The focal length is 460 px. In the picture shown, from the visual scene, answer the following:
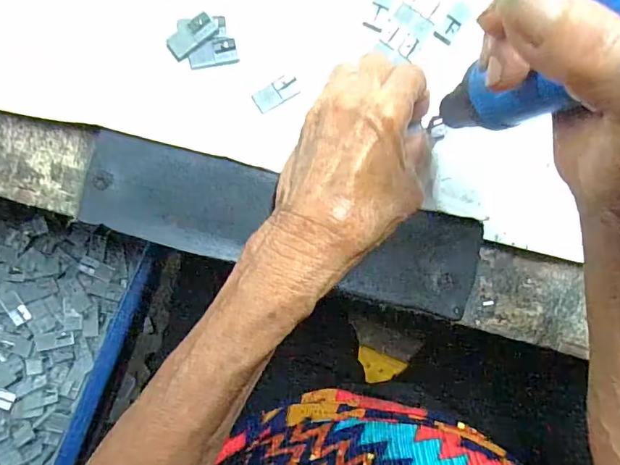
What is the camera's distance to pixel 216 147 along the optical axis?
0.249m

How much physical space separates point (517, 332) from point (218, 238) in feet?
0.597

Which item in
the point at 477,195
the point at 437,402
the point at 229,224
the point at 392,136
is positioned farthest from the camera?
the point at 437,402

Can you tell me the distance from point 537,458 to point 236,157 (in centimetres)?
38.9

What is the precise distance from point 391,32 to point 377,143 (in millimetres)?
106

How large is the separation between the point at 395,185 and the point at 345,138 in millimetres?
33

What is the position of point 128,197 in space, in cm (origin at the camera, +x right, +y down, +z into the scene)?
(-9.3, -1.8, 24.0)

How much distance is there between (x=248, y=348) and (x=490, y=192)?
0.168 m

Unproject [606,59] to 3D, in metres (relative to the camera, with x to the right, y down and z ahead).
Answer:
(0.073, -0.043, 0.113)

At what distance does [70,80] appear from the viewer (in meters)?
0.283

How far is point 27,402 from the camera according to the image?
38.0 cm

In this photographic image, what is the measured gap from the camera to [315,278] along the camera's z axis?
20.5 centimetres

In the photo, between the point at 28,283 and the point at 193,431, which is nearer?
the point at 193,431

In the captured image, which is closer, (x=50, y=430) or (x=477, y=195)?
(x=477, y=195)

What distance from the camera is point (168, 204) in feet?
0.795

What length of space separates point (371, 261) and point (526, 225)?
0.096 meters

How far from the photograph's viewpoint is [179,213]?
243 mm

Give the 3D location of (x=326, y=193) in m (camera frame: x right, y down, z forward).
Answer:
(0.007, -0.017, 0.202)

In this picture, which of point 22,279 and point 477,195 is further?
point 22,279

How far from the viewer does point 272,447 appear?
0.266 m

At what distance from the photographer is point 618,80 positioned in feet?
0.374

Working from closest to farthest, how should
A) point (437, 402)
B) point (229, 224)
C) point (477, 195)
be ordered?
point (229, 224)
point (477, 195)
point (437, 402)

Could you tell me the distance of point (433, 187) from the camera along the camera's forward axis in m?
0.268
